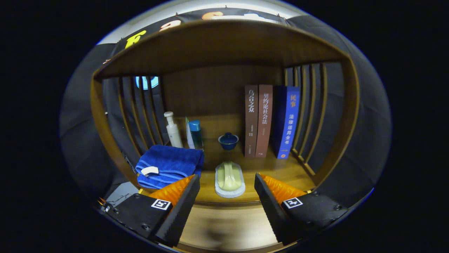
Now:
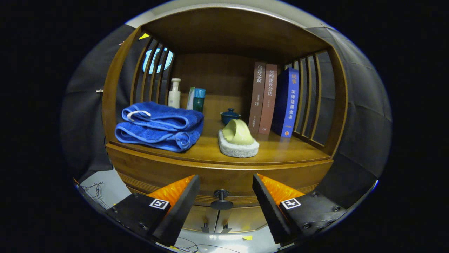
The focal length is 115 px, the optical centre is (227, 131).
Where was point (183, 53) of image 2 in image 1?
[168, 73]
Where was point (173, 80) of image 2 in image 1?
[167, 115]
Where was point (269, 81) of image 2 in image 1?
[263, 107]
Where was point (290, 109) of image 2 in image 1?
[287, 135]
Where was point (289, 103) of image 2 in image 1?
[286, 129]
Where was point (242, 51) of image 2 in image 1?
[231, 62]
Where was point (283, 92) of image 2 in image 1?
[280, 114]
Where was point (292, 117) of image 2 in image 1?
[288, 142]
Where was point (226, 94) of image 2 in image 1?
[222, 112]
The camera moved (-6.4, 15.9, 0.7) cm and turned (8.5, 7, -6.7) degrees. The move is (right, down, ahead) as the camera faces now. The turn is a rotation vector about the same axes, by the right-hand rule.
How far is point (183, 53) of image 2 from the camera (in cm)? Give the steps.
Match in image 1: (168, 73)
Lens distortion: too large to triangulate
Depth by eye ≈ 38.5 cm
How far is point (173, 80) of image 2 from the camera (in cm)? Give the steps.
Match in image 1: (167, 115)
Lens distortion: too large to triangulate
Depth by eye ≈ 32.3 cm
